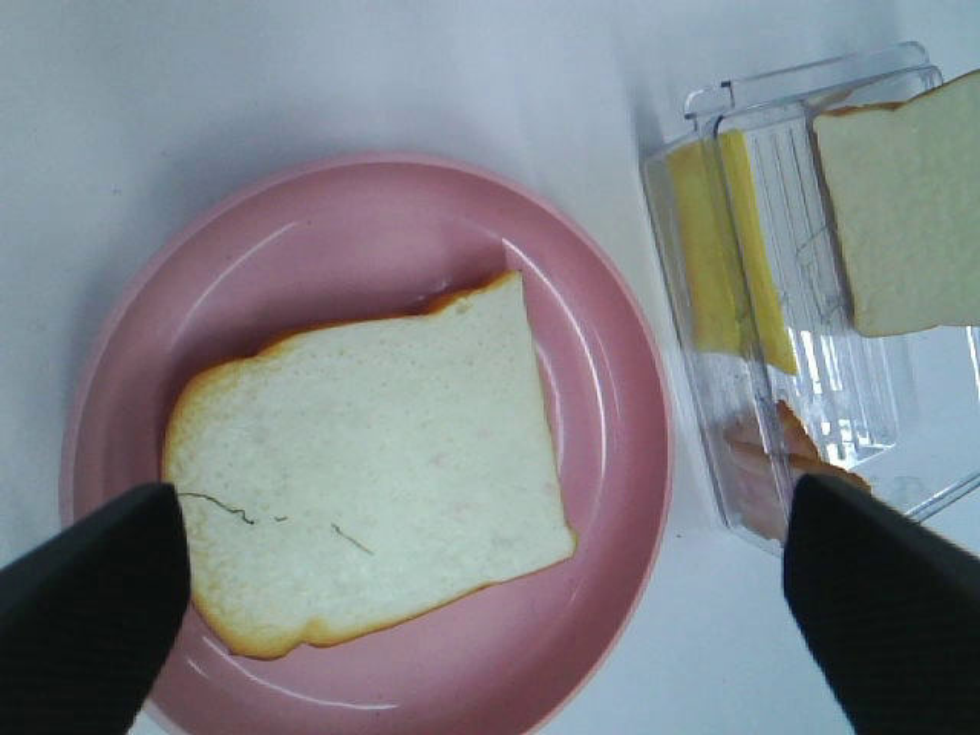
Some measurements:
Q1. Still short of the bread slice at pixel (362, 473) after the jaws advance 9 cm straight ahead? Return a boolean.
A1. True

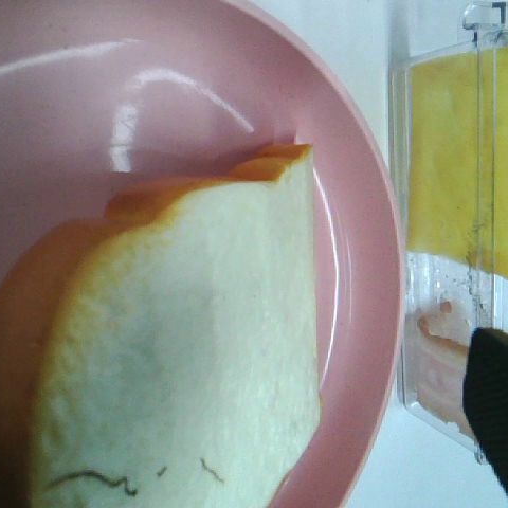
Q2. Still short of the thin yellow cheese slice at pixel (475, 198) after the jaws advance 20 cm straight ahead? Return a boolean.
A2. False

